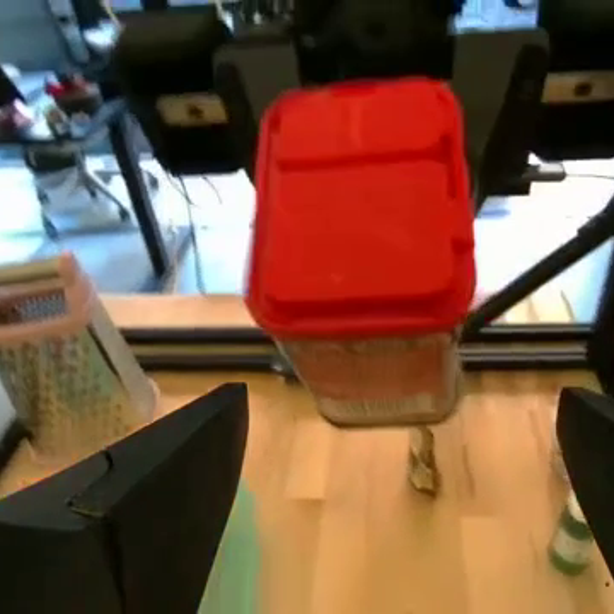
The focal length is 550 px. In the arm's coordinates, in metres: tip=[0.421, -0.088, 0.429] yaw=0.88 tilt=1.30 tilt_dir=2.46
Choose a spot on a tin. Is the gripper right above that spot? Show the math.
Tin: pixel (360, 222)
Spot straight below the gripper: below the image
Offset right in the image ≈ -0.007 m
Offset up in the image ≈ 0.026 m
Image right, in the arm's axes = (cos(yaw), sin(yaw)) = (cos(0.88), sin(0.88)) = (0.637, 0.771)
Image up, in the arm's axes = (-sin(yaw), cos(yaw)) = (-0.771, 0.637)
Move = offset right * image right + offset up * image up = -0.007 * (0.637, 0.771) + 0.026 * (-0.771, 0.637) = (-0.025, 0.011) m
Target = tip + move = (0.421, -0.088) + (-0.025, 0.011) = (0.396, -0.077) m
Distance to move = sqrt((-0.025)^2 + 0.011^2) = 0.027 m
Lined up (within 0.02 m)? 0.027 >= 0.02, so no
